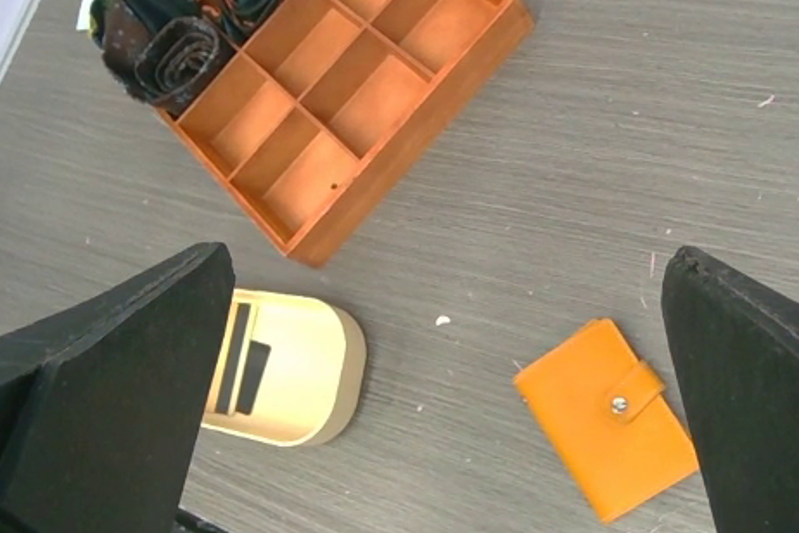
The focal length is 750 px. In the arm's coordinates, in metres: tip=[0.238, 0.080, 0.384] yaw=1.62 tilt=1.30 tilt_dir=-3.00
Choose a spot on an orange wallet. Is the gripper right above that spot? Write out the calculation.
Orange wallet: at (590, 386)
Where the gripper would land: (650, 416)
Error right in the image ≈ -0.035 m
Error up in the image ≈ 0.020 m
Image right, in the arm's axes = (cos(yaw), sin(yaw)) = (cos(1.62), sin(1.62)) = (-0.049, 0.999)
Image up, in the arm's axes = (-sin(yaw), cos(yaw)) = (-0.999, -0.049)
Move = error right × image right + error up × image up = -0.035 × (-0.049, 0.999) + 0.020 × (-0.999, -0.049) = (-0.018, -0.036) m
Target = tip + move = (0.238, 0.080) + (-0.018, -0.036) = (0.220, 0.044) m
Length of the move = √((-0.018)² + (-0.036)²) = 0.040 m
Lined up (within 0.02 m)? 0.040 ≥ 0.02, so no
